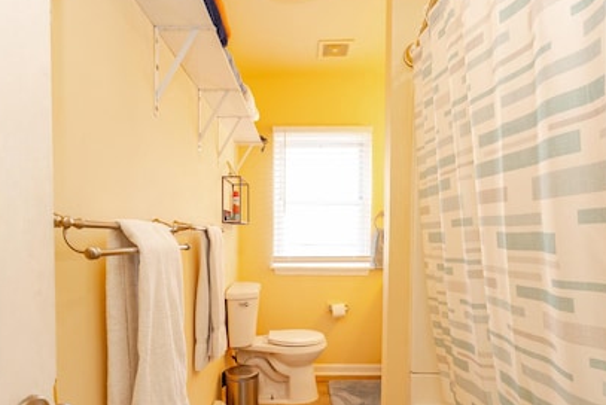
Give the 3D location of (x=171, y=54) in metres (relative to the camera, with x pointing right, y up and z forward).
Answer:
(-0.51, 0.56, 1.57)

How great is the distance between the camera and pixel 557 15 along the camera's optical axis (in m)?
0.73

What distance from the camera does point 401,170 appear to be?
1.82 metres

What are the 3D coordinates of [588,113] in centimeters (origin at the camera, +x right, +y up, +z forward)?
(48, 14, 68)

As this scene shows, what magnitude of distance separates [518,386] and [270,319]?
8.08 ft

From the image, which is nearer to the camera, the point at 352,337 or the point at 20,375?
the point at 20,375

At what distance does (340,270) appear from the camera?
3124 millimetres

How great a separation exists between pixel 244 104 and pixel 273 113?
1186mm

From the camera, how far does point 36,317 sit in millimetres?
519

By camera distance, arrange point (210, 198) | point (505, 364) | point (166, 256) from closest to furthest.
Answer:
1. point (505, 364)
2. point (166, 256)
3. point (210, 198)

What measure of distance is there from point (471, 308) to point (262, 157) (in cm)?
242

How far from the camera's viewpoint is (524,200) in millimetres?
827

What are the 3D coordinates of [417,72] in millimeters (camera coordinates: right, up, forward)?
(441, 491, 1577)

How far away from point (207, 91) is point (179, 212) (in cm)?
69

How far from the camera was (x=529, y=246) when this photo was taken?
0.81 meters

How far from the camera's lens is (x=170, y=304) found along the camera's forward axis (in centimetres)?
107

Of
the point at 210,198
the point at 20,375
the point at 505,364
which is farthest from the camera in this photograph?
the point at 210,198

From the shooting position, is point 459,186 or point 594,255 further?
point 459,186

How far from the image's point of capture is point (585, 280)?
26.2 inches

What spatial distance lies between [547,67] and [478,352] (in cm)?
71

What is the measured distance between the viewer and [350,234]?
10.5 feet

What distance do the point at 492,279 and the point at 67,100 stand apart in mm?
1065
